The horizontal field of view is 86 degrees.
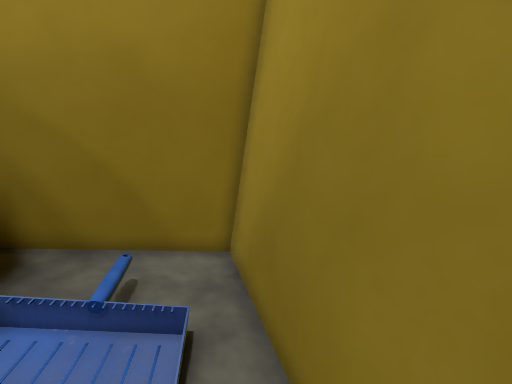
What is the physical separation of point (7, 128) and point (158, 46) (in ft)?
1.03

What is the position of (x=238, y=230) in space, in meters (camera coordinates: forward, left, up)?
(0.630, 0.040, -0.089)

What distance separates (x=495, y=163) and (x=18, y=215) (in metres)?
0.72

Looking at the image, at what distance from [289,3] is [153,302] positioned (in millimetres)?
544

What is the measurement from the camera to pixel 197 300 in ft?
1.57

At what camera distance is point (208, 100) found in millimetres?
590

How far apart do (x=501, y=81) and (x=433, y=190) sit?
70 millimetres

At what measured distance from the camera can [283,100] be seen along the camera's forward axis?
442mm

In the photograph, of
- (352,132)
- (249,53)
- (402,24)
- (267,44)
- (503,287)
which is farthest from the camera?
(249,53)

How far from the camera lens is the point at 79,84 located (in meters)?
0.52

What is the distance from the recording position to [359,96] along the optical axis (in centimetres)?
26.4

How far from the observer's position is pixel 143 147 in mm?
575

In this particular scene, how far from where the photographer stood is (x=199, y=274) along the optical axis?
0.56 meters

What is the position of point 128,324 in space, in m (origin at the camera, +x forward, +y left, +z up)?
(0.378, 0.176, -0.183)

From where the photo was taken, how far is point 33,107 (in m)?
0.50

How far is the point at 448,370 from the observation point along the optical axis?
164mm

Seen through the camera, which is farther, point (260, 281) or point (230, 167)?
point (230, 167)

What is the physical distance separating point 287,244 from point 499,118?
0.903ft

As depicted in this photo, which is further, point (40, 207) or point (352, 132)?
point (40, 207)

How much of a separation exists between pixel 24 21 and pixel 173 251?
509 millimetres

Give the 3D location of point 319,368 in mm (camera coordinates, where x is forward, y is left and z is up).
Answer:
(288, -67, -185)

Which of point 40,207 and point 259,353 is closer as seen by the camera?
point 259,353

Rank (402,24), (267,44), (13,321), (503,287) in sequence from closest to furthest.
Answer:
(503,287)
(402,24)
(13,321)
(267,44)
